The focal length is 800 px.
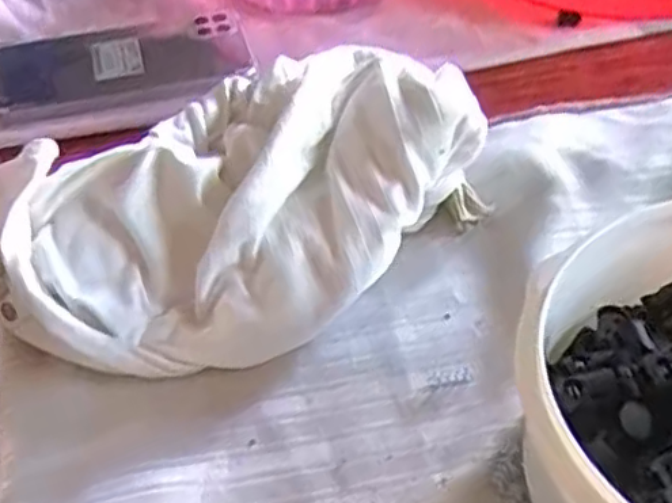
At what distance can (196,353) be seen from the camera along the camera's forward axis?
350mm

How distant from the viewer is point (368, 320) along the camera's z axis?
37.9cm

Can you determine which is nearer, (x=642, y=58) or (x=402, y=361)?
(x=402, y=361)

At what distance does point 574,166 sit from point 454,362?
0.130m

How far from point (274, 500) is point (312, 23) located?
14.25 inches

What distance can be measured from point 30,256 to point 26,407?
2.64 inches

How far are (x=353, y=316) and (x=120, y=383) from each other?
0.113m

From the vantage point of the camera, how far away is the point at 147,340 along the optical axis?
0.353 m

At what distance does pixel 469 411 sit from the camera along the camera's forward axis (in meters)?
0.344

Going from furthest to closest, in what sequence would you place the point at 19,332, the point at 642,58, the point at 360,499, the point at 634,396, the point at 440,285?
the point at 642,58
the point at 440,285
the point at 19,332
the point at 360,499
the point at 634,396

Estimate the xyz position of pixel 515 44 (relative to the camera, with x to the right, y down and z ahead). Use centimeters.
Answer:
(11.3, -13.2, 54.2)

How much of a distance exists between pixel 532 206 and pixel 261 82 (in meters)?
0.149

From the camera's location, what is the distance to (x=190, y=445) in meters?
0.328

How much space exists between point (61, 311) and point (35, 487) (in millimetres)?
76

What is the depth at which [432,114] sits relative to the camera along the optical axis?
1.198 feet

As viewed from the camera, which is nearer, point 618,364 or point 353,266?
point 618,364

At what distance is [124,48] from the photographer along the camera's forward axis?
1.801 ft

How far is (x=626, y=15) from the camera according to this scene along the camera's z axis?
562mm

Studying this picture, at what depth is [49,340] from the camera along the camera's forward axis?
0.350 metres

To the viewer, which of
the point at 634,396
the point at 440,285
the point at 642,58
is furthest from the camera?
the point at 642,58

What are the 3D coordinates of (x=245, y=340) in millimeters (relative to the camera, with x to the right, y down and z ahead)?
(-40, 40, 350)

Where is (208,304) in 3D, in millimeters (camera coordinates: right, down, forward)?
(-59, 24, 363)
